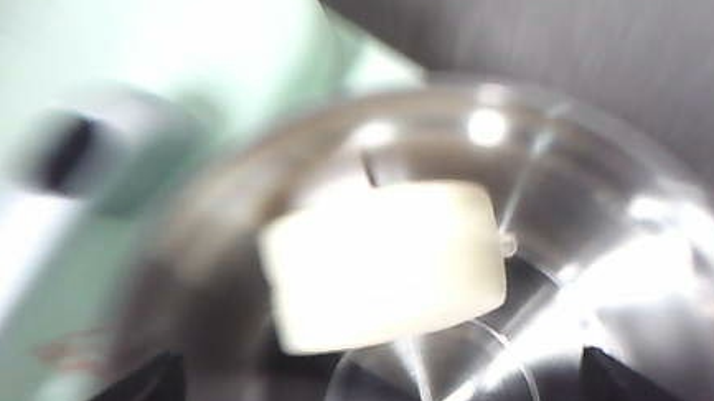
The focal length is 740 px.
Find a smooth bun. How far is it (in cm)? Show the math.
Position in the image: (385, 264)
Edges: (272, 289), (501, 237)
Size in the image = √((501 - 272)² + (289 - 237)²) = 235 px
Real size ≈ 5.6 cm
Depth = focal length × real size / size in the image = 740 × 5.6 / 235 = 17.6 cm
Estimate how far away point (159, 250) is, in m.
0.160
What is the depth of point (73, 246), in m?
0.209
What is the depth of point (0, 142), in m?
0.221
